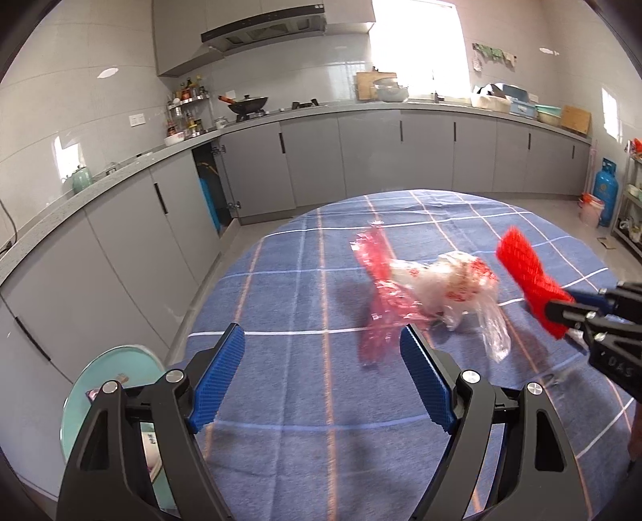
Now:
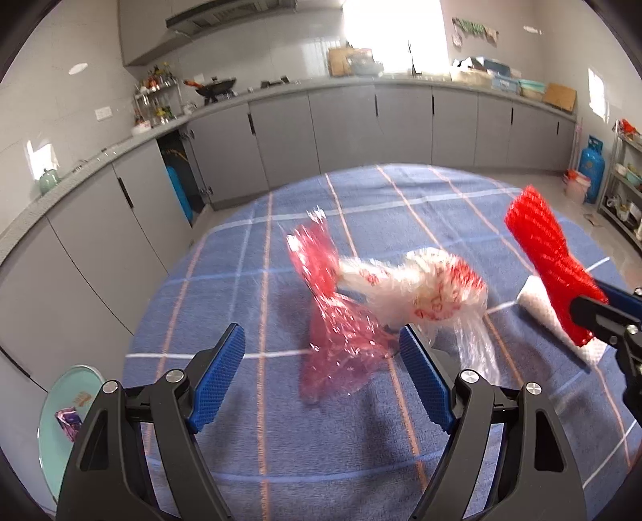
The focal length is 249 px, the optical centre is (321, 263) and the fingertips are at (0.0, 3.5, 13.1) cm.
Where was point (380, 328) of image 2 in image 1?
[423, 307]
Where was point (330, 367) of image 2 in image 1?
[384, 339]
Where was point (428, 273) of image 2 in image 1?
[455, 266]
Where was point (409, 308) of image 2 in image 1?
[442, 292]
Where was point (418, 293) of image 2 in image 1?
[449, 279]
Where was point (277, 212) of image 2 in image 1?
[326, 223]
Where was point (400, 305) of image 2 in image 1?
[436, 290]
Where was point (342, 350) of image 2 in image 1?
[394, 327]
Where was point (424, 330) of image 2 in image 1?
[453, 310]
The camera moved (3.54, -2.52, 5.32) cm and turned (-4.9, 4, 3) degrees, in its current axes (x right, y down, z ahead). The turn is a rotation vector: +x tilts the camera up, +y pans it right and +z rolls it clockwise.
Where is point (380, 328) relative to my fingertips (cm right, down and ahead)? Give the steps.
Same point in image 1: (423, 307)
Lens distortion: small
Corrected for the turn = (423, 307) rotated by (4.9, -4, -3) degrees = (404, 280)
Shift in y = 280 − 328 = -48 px
Pixels from centre = 280 − 263 = 17 px
Depth = (focal length × move down − pixels from centre × move ahead) ÷ shift = (249 × (-2.52) − 17 × 5.32) ÷ (-48) = (-627.48 − 90.44) ÷ (-48) = -717.92 ÷ (-48) = 15.0 cm
Right of the camera ≈ 3.7 cm
Down from the camera ≈ 4.0 cm
From the fingertips = (right, down, depth) − fingertips = (3.7, 4.0, 15.0) − (0.0, 3.5, 13.1) = (3.7, 0.5, 1.9) cm
Between the fingers? no
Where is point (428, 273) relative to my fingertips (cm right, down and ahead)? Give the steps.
Same point in image 1: (455, 266)
Lens distortion: noticeable, but triangulation still works here
Corrected for the turn = (455, 266) rotated by (4.9, -4, -3) degrees = (433, 239)
Shift in y = 239 − 273 = -34 px
Pixels from centre = 239 − 263 = -24 px
Depth = (focal length × move down − pixels from centre × move ahead) ÷ shift = (249 × (-2.52) − (-24) × 5.32) ÷ (-34) = (-627.48 − (-127.68)) ÷ (-34) = -499.8 ÷ (-34) = 14.7 cm
Right of the camera ≈ 6.8 cm
Down from the camera ≈ 0.6 cm
From the fingertips = (right, down, depth) − fingertips = (6.8, 0.6, 14.7) − (0.0, 3.5, 13.1) = (6.8, -2.9, 1.6) cm
Between the fingers? no
